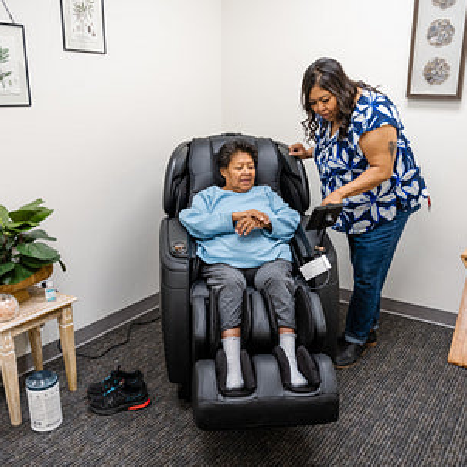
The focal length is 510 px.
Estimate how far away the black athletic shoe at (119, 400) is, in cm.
201.6
